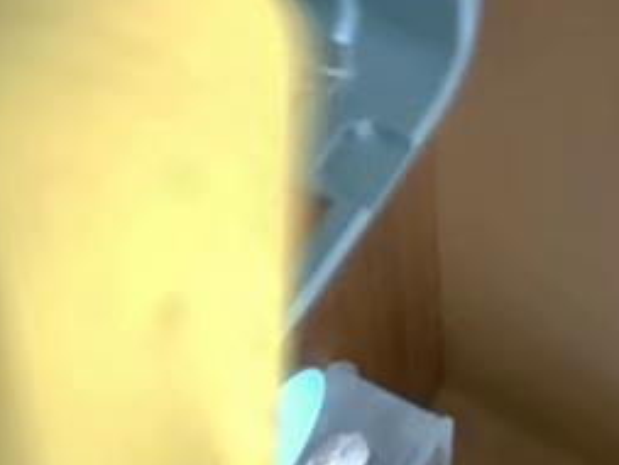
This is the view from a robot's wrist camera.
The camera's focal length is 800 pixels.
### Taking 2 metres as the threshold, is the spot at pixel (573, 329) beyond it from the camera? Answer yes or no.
no

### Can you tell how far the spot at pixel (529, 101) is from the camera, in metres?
0.514

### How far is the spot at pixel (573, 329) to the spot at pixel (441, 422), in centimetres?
21.1

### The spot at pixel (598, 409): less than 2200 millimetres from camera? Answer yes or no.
yes

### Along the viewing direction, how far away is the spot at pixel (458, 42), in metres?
0.263

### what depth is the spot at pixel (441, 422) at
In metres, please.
0.609

